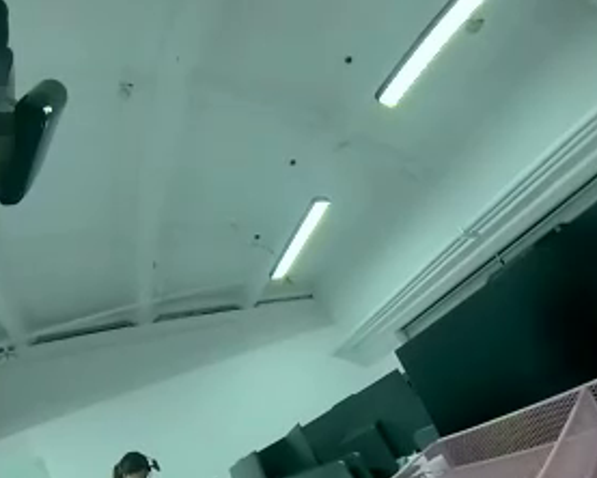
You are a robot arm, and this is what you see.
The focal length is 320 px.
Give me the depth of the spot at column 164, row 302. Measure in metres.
It's 3.740 metres away.
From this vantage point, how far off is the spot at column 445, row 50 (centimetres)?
Approximately 256.2 centimetres.
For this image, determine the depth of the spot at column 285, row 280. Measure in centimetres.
Depth: 457.4 centimetres.
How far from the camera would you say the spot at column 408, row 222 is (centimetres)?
Depth: 349.2 centimetres.
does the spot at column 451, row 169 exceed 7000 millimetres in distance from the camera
No.
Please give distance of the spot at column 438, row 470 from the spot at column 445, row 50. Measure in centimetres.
Around 311.8 centimetres, point to point.
